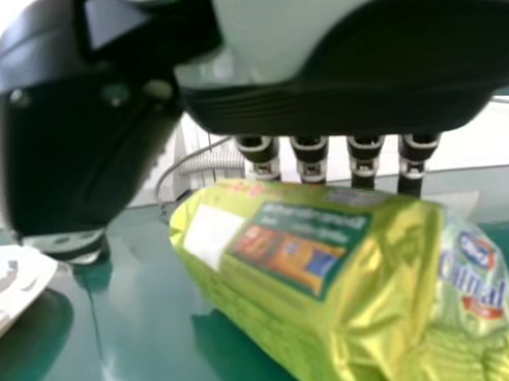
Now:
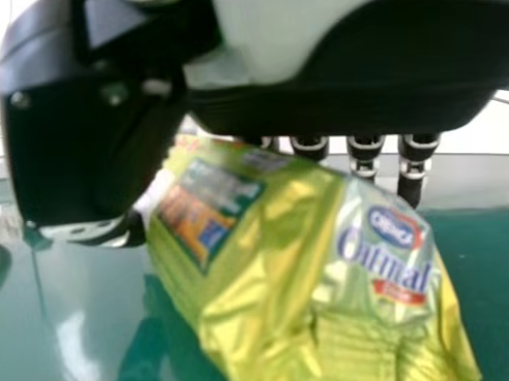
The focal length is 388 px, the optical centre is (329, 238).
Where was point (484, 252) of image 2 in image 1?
out of view
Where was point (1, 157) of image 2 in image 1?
hidden
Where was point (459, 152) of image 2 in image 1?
out of view
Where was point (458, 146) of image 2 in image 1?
[505, 156]
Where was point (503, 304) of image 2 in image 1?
out of view
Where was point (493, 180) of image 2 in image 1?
out of view
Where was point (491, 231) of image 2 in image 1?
out of view
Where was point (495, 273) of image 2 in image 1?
out of view
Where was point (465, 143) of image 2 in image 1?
out of view
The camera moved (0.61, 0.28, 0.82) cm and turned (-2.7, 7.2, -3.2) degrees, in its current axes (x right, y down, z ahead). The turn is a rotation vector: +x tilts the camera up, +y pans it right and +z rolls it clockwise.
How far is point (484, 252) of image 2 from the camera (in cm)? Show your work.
Match in image 1: out of view, so can't triangulate
Depth ≈ 26.2 cm
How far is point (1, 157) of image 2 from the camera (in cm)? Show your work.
Match in image 1: hidden, so can't triangulate
Depth ≈ 39.0 cm
